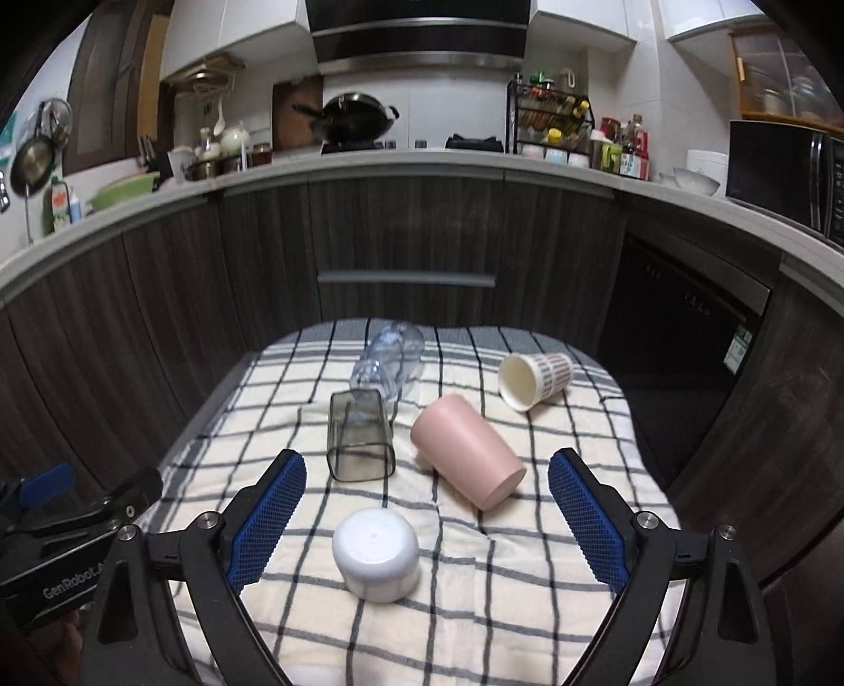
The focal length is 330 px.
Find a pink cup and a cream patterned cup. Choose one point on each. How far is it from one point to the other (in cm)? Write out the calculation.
Pink cup: pixel (467, 457), depth: about 28.4 cm
Cream patterned cup: pixel (536, 378), depth: about 37.5 cm
Gap in the image plane: about 11.6 cm
Depth gap = 37.5 - 28.4 = 9.1 cm
Total distance = sqrt(gap in the image plane^2 + depth gap^2) = sqrt(11.6^2 + 9.1^2) = 14.7 cm
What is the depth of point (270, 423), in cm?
38.0
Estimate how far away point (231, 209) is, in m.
0.90
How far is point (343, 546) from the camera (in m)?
0.20
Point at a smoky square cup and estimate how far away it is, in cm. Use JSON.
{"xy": [360, 444], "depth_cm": 29.0}
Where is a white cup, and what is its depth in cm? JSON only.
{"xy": [376, 554], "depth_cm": 19.2}
